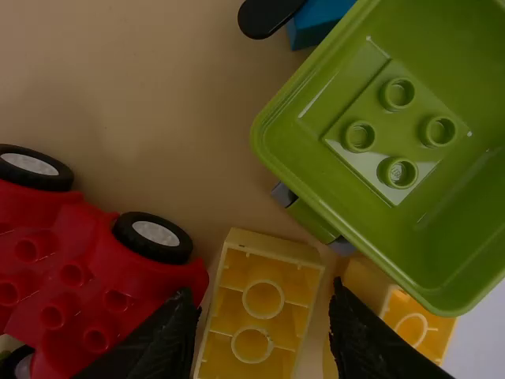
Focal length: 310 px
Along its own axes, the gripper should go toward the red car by 5 centimeters left and 1 centimeter up.
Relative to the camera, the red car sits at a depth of 9 centimeters.
